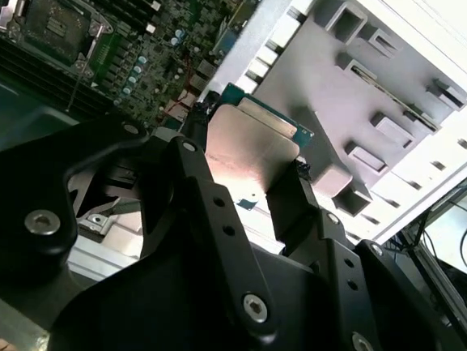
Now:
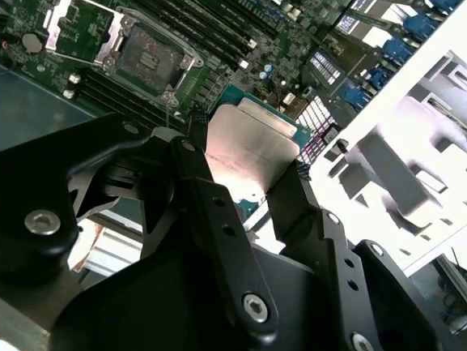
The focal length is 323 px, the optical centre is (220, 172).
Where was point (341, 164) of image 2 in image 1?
hidden
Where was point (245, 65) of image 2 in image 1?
[152, 29]
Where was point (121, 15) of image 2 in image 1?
out of view
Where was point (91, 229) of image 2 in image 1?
hidden
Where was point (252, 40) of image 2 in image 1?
[156, 2]
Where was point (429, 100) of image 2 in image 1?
[352, 68]
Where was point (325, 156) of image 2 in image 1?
hidden
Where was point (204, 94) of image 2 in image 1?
[118, 63]
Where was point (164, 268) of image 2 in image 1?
on the gripper
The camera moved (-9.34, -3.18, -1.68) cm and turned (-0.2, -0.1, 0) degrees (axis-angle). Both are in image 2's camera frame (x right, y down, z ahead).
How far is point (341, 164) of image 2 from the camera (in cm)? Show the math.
In image 1: hidden, so can't triangulate
Depth by eye ≈ 43.3 cm
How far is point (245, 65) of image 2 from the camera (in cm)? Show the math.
In image 1: (152, 29)
Lens distortion: small
Without the rotation = (152, 29) rotated by (0.2, 0.1, 0) degrees = (152, 28)
Shift in x = 152 - 245 = -93 px
Pixels from centre = 152 - 220 = -68 px
Depth = (focal length · move right - pixels from centre · move ahead) / shift = (323 · (-9.34) - (-68) · (-1.68)) / (-93) = (-3016.82 - 114.24) / (-93) = -3131.06 / (-93) = 33.7 cm
